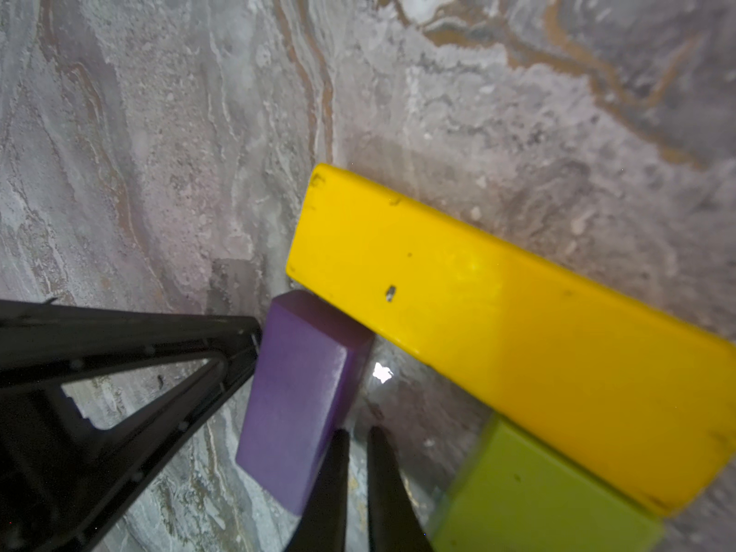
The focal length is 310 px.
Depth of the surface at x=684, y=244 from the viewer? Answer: 61 millimeters
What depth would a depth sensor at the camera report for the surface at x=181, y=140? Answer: 116 millimeters
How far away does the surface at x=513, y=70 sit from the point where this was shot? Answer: 68 millimeters
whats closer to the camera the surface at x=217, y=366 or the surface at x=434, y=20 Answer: the surface at x=434, y=20
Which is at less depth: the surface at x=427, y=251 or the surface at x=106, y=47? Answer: the surface at x=427, y=251
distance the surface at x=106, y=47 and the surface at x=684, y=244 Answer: 204 millimeters
